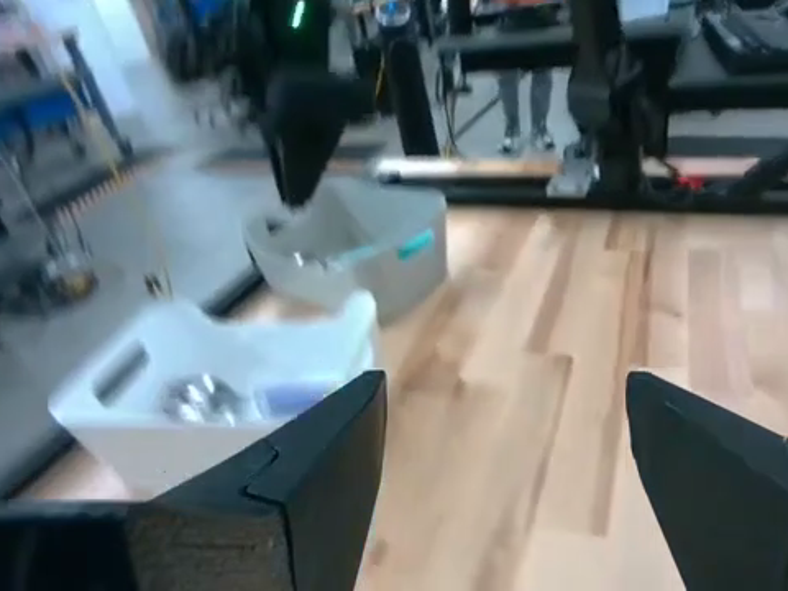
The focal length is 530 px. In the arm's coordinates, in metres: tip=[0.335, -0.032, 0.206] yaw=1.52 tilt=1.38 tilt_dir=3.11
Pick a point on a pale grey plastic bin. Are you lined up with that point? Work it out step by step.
Pale grey plastic bin: at (398, 255)
Spot straight below the gripper: below the image
Offset right in the image ≈ -0.080 m
Offset up in the image ≈ 0.357 m
Image right, in the arm's axes = (cos(yaw), sin(yaw)) = (cos(1.52), sin(1.52)) = (0.051, 0.999)
Image up, in the arm's axes = (-sin(yaw), cos(yaw)) = (-0.999, 0.051)
Move = offset right × image right + offset up × image up = -0.080 × (0.051, 0.999) + 0.357 × (-0.999, 0.051) = (-0.361, -0.062) m
Target = tip + move = (0.335, -0.032) + (-0.361, -0.062) = (-0.026, -0.094) m
Distance to move = √((-0.361)² + (-0.062)²) = 0.366 m
Lined up (within 0.02 m)? 0.366 ≥ 0.02, so no
